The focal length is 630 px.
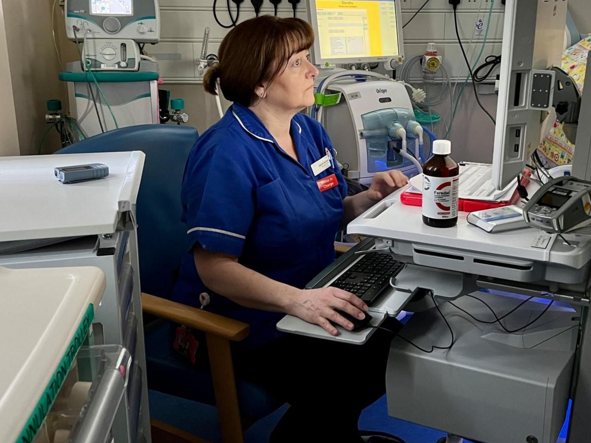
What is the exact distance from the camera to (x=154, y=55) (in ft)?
10.5

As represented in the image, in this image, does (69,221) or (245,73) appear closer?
(69,221)

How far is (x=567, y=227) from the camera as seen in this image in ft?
3.26

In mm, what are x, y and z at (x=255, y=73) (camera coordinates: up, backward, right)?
(353, -1518, -93)

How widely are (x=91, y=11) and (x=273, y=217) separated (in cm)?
163

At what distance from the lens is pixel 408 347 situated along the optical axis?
124 cm

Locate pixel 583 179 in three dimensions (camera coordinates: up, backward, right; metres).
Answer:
(0.08, -1.20, 0.56)

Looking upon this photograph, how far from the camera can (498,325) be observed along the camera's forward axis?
4.32 feet

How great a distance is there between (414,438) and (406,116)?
125 centimetres

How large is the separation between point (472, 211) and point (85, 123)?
1886 millimetres

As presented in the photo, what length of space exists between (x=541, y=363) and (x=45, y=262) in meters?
0.87

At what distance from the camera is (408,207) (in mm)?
1242

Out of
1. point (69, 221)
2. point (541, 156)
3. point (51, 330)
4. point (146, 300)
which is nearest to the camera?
point (51, 330)

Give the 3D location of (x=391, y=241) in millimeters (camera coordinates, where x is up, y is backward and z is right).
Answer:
(-35, -1134, 173)

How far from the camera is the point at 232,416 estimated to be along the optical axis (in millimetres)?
1378

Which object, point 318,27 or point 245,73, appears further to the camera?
point 318,27

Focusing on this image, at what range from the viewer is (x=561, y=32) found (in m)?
1.30

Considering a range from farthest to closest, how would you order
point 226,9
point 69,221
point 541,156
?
point 226,9
point 541,156
point 69,221

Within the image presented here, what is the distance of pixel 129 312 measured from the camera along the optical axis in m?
1.21

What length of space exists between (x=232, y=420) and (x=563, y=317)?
750mm

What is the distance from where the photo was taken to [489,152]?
3464mm

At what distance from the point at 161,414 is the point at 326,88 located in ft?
4.37

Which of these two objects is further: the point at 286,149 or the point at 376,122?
the point at 376,122
